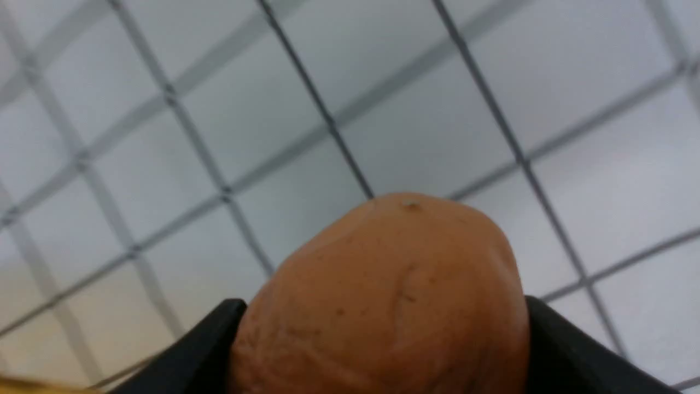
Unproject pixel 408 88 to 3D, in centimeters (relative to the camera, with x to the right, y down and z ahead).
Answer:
(1.5, -3.6, 15.3)

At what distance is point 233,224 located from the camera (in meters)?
0.176

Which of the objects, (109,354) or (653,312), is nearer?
(653,312)

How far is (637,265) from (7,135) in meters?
0.239

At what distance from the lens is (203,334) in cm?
9.8

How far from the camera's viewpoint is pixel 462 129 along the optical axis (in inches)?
5.95

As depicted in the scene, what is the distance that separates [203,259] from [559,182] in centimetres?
12.4

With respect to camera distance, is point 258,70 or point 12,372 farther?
point 12,372

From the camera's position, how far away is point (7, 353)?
221mm

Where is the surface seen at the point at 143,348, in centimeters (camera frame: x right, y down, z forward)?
(-8.7, 5.7, 19.9)

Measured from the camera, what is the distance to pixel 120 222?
19.3 centimetres

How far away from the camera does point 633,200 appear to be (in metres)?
0.141

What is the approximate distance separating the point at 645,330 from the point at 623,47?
81 millimetres

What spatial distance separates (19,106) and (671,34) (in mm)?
230

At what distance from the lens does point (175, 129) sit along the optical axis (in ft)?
0.581

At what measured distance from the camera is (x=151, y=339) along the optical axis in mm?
197

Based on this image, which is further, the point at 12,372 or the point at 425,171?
the point at 12,372

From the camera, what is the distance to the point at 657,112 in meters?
0.136

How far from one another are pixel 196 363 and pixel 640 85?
0.130m

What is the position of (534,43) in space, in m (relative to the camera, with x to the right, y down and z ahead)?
(0.049, -0.046, 0.141)
